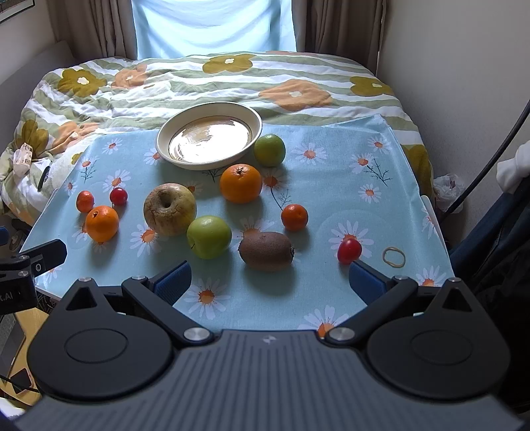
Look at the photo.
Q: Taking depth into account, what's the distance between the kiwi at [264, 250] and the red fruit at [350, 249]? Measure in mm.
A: approx. 109 mm
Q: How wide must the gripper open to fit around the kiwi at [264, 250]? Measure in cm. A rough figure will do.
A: approx. 5 cm
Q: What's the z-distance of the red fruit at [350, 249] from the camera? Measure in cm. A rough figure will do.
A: approx. 30 cm
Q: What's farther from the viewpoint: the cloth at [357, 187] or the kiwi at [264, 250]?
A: the cloth
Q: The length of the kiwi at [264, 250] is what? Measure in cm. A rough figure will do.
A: approx. 7 cm
